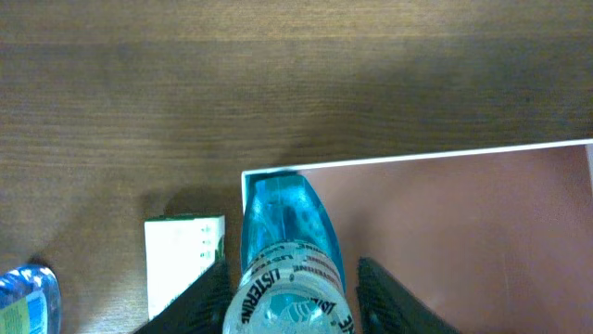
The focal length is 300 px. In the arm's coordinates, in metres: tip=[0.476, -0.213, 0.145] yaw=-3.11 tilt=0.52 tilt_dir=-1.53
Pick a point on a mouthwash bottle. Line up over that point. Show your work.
Mouthwash bottle: pixel (289, 301)
Where the gripper would land: (294, 274)
Error right in the image ≈ -0.001 m
Error up in the image ≈ 0.002 m
Image right, in the arm's axes = (cos(yaw), sin(yaw)) = (cos(-3.11), sin(-3.11)) = (-1.000, -0.032)
Image up, in the arm's axes = (-sin(yaw), cos(yaw)) = (0.032, -1.000)
Move = error right × image right + error up × image up = -0.001 × (-1.000, -0.032) + 0.002 × (0.032, -1.000) = (0.001, -0.002) m
Goal = tip + move = (0.476, -0.213) + (0.001, -0.002) = (0.477, -0.215) m
Length of the move = √(0.001² + (-0.002)²) = 0.002 m
Lined up to begin with (within 0.02 m)? 0.002 < 0.02, so yes
